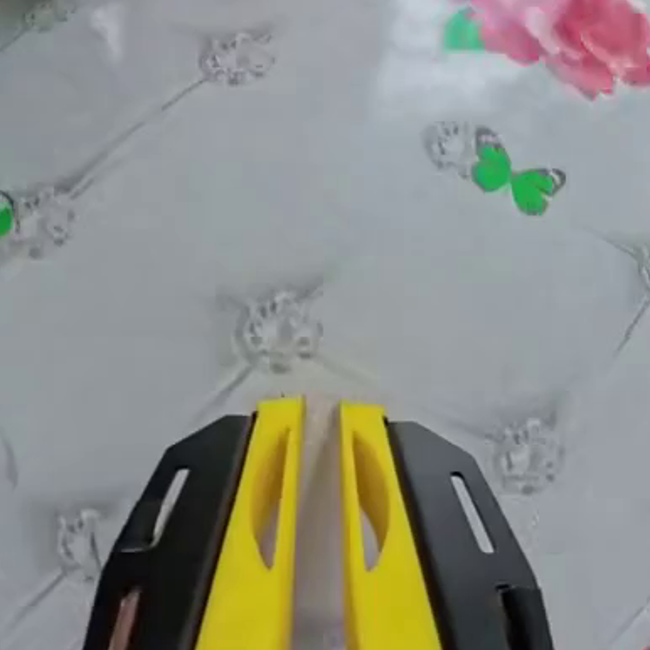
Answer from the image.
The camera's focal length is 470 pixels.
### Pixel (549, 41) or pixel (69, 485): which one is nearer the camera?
pixel (69, 485)

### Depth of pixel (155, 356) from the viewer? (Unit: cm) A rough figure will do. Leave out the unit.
18

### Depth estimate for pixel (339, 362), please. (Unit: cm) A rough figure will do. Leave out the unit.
18

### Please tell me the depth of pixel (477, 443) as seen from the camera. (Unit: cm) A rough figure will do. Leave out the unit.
18

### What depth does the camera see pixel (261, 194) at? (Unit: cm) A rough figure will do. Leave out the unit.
19

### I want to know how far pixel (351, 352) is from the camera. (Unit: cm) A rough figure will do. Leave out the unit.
18

